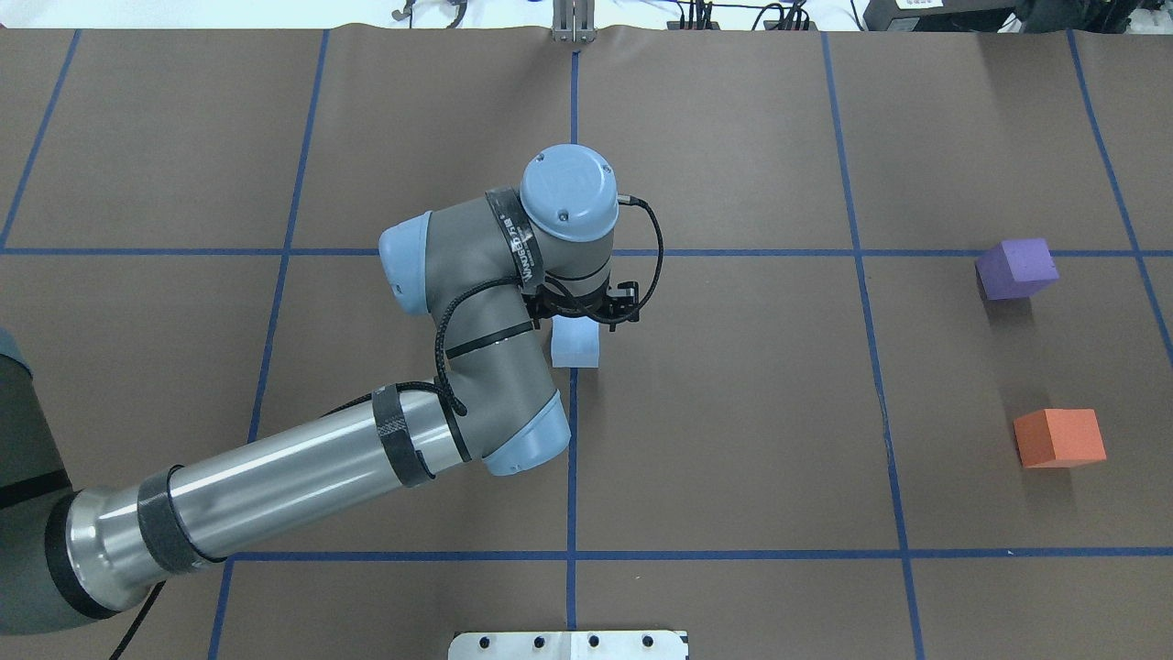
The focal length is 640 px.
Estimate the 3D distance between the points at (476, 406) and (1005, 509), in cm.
68.6
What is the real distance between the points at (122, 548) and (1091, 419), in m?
0.977
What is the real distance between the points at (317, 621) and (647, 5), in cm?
113.2
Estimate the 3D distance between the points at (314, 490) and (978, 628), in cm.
73.5
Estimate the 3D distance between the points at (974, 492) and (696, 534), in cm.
35.2
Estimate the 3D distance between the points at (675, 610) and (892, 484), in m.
0.309
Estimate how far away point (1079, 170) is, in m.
0.959
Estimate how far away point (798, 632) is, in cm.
73.3
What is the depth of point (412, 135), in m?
0.970
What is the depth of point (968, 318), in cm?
86.8
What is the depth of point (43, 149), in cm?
93.9
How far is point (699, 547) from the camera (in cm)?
76.3
